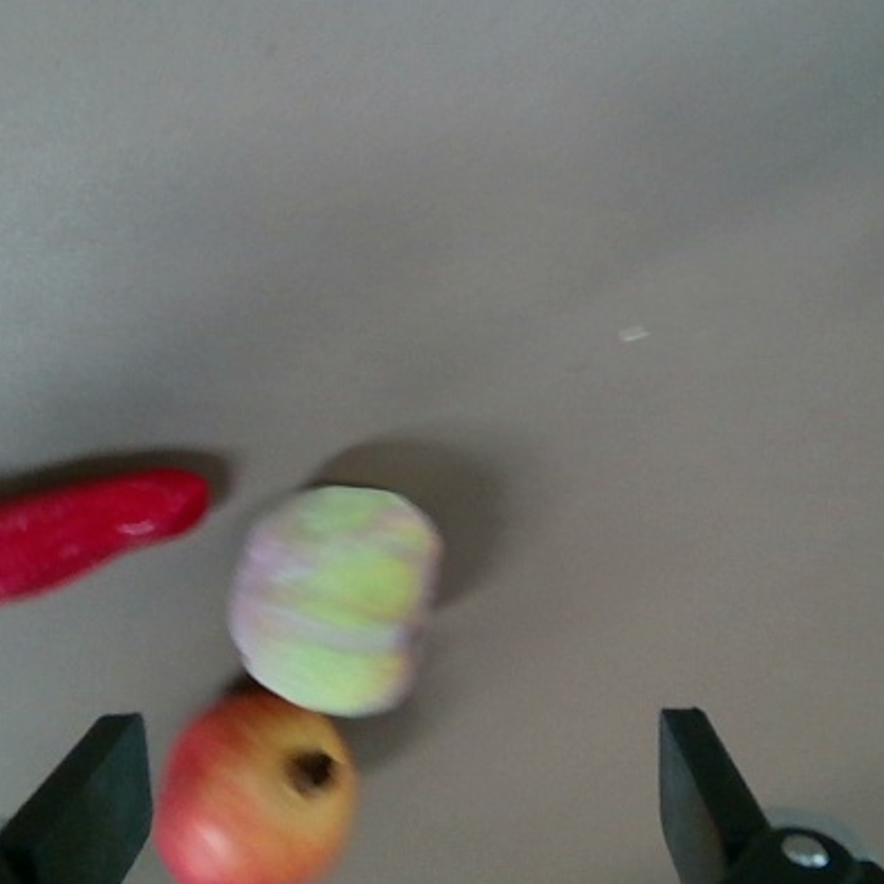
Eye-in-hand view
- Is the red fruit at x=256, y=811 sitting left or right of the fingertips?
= left
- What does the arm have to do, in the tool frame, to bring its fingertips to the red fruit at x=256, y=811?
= 0.063 m to the left; 0.103 m down; 0.139 m forward
